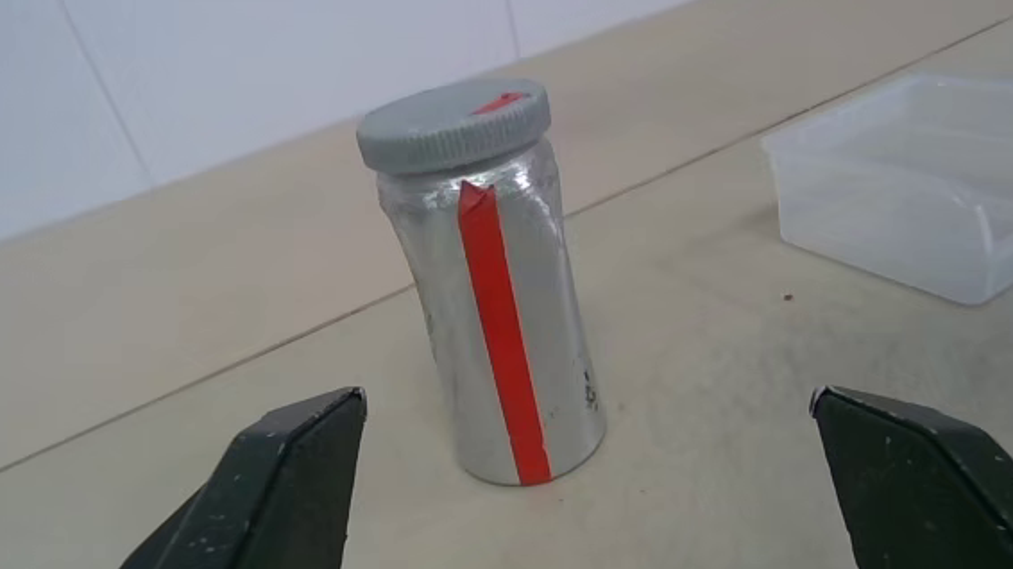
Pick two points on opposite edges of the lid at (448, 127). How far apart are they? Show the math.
True size ≈ 4.5 cm
Edge pixels: (361, 150), (548, 103)
Apparent size = √((548 − 361)² + (150 − 103)²) = 193 px
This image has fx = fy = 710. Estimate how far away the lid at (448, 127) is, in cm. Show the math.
Depth = focal length × true size / apparent size = 710 × 4.5 / 193 = 16.6 cm
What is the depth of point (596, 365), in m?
0.242
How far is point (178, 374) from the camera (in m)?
0.292
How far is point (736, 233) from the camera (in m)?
0.306
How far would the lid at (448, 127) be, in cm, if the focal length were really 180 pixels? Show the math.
Depth = focal length × true size / apparent size = 180 × 4.5 / 193 = 4.2 cm
